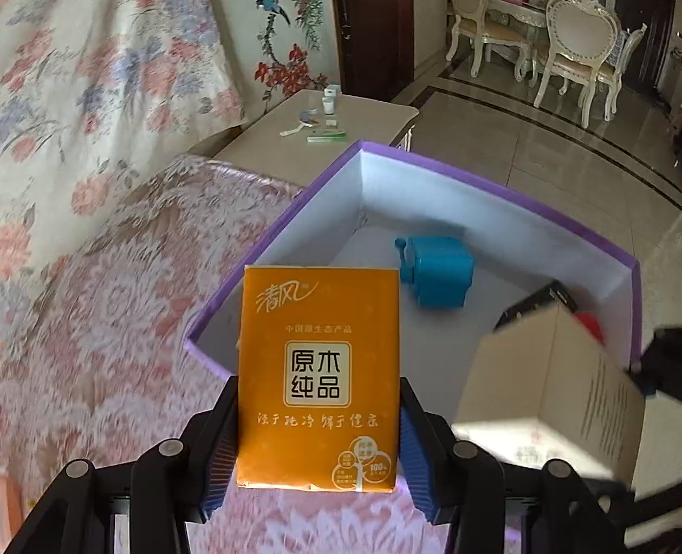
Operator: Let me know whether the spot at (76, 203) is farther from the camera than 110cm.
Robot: No
